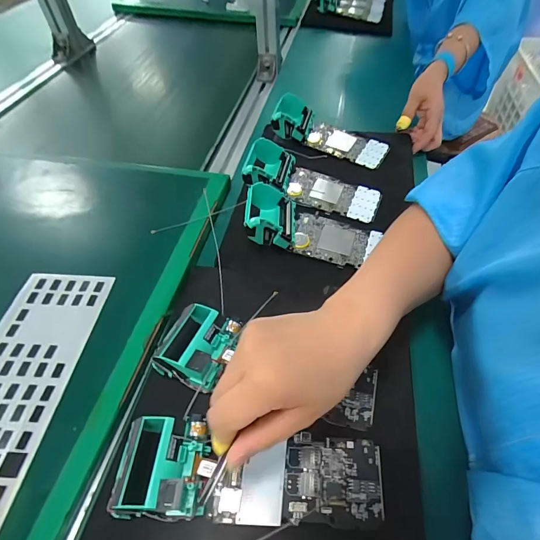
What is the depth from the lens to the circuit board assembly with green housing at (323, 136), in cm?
56.5
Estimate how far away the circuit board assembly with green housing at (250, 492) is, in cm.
27.0
